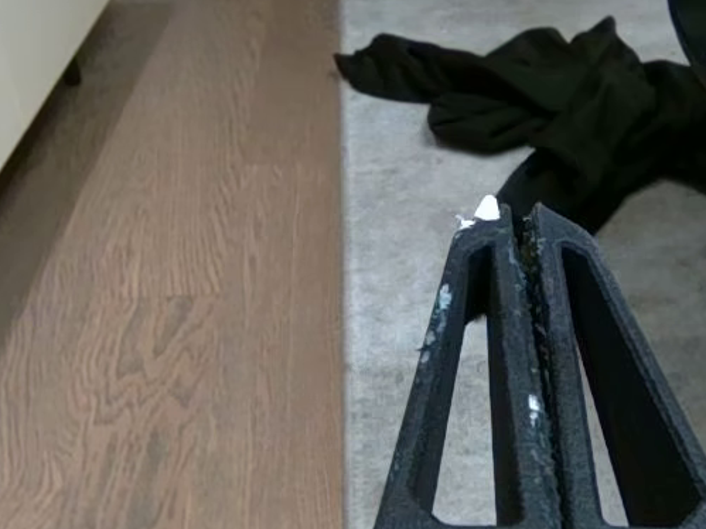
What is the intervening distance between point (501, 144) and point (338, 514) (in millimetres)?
668

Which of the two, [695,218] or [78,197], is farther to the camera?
[78,197]

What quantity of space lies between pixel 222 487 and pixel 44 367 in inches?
11.29

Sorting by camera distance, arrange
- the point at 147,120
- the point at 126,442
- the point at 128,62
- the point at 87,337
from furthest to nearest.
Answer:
the point at 128,62 → the point at 147,120 → the point at 87,337 → the point at 126,442

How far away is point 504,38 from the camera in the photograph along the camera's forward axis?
1.678 metres

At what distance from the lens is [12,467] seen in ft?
3.196

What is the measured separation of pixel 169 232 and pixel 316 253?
0.683 feet

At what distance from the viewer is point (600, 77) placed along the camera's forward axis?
1321mm

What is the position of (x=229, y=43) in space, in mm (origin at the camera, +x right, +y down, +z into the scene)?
(-220, -403, 1731)

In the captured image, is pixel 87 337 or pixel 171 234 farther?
pixel 171 234

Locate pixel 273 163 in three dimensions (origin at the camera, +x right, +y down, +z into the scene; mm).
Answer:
(-114, -148, 1396)

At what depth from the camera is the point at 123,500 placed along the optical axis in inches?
36.62

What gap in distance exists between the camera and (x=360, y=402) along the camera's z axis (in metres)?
1.007

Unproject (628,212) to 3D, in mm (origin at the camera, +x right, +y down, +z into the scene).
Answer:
(373, -69, 1226)

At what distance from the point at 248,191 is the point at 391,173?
0.676ft

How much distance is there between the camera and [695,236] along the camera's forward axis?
117.6 centimetres

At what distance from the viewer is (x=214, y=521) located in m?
0.902

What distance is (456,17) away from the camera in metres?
1.758

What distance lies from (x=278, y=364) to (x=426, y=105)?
611 millimetres

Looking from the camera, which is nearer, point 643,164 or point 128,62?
point 643,164

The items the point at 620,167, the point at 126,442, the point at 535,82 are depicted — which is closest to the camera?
the point at 126,442

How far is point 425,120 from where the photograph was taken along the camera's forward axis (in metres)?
1.468

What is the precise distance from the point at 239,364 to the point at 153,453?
145 millimetres
